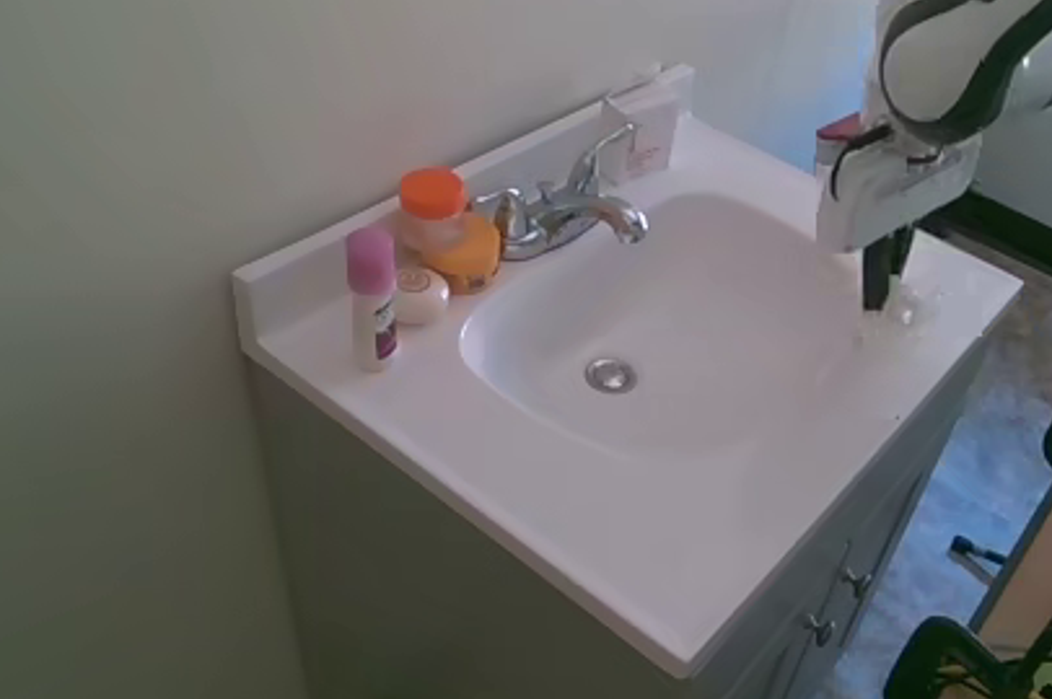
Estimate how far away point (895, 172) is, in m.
0.853
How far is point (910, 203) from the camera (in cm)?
89.5
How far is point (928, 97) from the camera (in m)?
0.697
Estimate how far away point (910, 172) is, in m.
0.877
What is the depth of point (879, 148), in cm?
84.7
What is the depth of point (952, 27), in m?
0.675
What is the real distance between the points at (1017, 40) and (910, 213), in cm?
26.0
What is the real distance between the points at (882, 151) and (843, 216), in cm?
6.6
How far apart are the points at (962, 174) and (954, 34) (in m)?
0.283
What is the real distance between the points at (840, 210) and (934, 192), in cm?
12.8
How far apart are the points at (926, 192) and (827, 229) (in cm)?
11.6
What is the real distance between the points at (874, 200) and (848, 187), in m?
0.036
